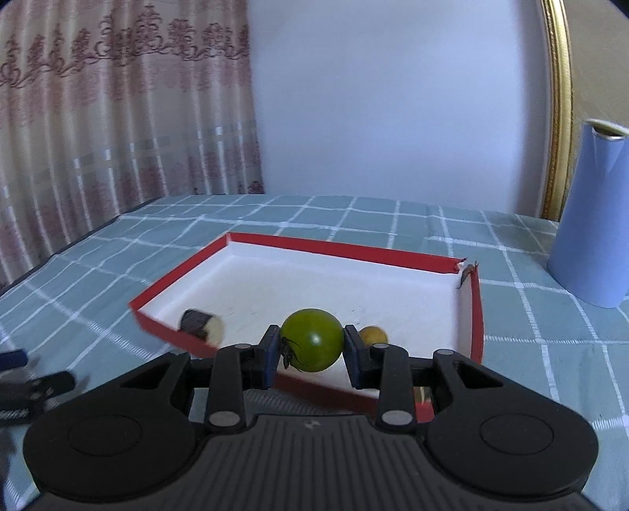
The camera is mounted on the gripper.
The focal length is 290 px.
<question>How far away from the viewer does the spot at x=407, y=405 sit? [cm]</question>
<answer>6.0 centimeters</answer>
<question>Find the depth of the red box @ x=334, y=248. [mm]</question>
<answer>347 millimeters</answer>
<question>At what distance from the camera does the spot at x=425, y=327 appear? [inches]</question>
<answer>10.0 inches</answer>
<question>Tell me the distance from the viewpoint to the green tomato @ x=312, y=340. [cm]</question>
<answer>12.3 centimeters</answer>
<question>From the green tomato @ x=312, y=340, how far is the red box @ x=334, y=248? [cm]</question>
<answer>23.1 centimeters</answer>
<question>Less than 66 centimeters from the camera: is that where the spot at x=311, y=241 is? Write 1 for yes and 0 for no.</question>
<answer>1</answer>
